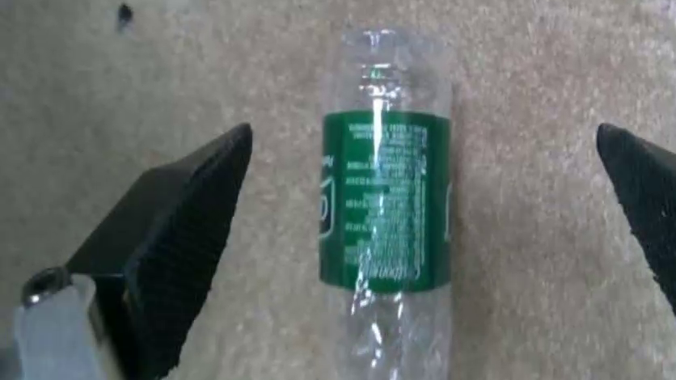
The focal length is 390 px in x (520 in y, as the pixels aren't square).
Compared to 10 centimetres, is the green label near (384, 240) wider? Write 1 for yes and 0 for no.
0
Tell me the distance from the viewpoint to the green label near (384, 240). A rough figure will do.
It's about 16 centimetres away.
